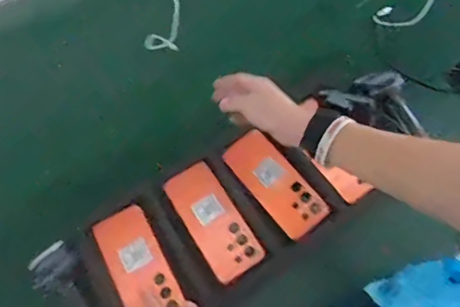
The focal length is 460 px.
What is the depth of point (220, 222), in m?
0.683
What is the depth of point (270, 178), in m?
0.704
